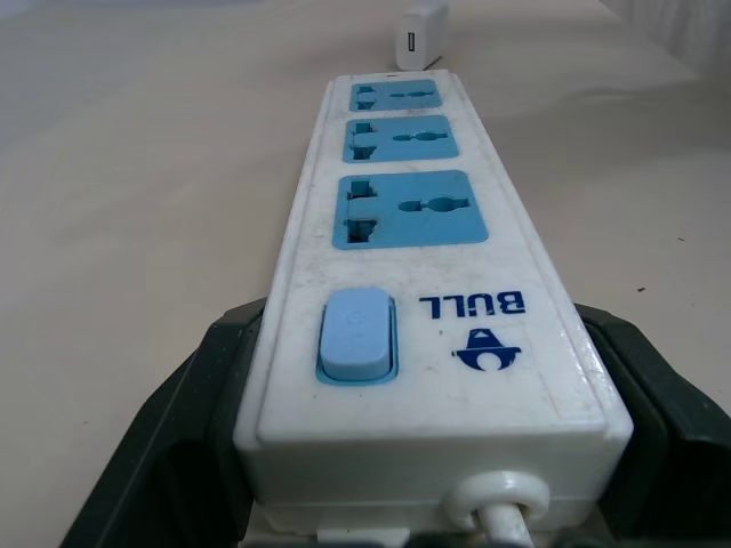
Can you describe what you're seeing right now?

A white BULL power strip with three blue sockets and a blue switch sits between my dark gripper fingers over a pale surface, with a small white object beyond its far end.

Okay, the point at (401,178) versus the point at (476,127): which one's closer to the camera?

The point at (401,178)

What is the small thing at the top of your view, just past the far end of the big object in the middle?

A small white block with a dark rectangular slot, like a USB charger

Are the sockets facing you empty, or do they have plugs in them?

They're empty

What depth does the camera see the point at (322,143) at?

0.132 metres

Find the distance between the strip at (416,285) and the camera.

0.079 metres

